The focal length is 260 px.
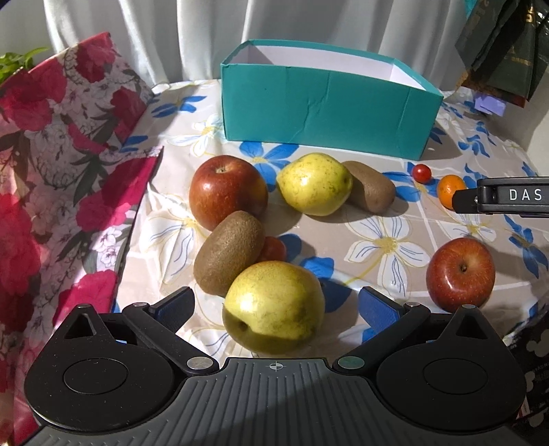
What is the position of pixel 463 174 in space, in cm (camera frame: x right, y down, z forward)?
(29.7, -8.2, 31.9)

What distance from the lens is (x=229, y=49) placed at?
45.7cm

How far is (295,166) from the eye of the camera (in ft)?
0.735

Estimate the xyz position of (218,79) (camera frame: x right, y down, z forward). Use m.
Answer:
(-0.129, -0.339, 0.511)

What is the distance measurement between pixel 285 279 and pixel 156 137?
1.042 feet

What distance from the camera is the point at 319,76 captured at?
0.837 feet

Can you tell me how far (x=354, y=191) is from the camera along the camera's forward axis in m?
0.244

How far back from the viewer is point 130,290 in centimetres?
19.1

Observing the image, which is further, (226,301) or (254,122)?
(254,122)

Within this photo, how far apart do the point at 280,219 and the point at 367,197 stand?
88mm

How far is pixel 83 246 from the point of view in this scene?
214 millimetres

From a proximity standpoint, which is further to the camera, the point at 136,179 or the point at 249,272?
the point at 136,179

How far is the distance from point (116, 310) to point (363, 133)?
1.124 feet

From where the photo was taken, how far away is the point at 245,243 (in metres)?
0.173

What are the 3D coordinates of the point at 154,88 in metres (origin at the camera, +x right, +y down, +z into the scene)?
(-0.275, -0.317, 0.482)

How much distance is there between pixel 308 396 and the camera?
0.162 feet

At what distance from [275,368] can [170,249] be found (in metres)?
0.185

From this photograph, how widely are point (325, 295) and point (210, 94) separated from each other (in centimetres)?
43.4

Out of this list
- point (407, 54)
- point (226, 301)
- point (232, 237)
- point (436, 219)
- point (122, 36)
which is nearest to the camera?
point (226, 301)

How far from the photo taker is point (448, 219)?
0.850 feet

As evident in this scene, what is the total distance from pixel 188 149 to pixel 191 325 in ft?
0.773

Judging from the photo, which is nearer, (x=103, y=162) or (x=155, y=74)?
(x=103, y=162)

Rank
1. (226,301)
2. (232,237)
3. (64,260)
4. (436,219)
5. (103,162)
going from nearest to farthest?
(226,301), (232,237), (64,260), (436,219), (103,162)
